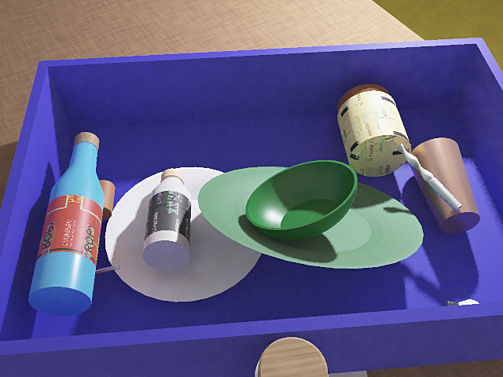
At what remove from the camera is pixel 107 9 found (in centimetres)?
97.9

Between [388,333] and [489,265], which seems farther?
[489,265]

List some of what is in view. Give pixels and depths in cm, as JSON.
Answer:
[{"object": "jar", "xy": [372, 130], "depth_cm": 66.8}, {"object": "cup", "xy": [452, 178], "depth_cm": 64.3}]

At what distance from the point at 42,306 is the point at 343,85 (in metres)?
0.490

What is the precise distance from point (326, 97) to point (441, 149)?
188 mm

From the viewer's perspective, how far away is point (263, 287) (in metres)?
0.620

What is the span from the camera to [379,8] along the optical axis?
0.980m

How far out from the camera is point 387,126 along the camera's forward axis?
66.9 centimetres

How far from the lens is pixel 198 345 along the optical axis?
470mm

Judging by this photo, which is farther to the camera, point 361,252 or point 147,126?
point 147,126

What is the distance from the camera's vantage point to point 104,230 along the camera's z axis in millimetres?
670

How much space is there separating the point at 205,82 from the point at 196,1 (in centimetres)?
33.7

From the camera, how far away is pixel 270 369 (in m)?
0.431

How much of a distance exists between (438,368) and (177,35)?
675 millimetres

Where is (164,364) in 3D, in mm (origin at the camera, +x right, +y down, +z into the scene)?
(-82, 166, 499)

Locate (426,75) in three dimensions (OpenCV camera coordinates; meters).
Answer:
(0.251, -0.162, 0.755)

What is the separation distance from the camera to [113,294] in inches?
24.20

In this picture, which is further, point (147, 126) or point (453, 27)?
point (453, 27)
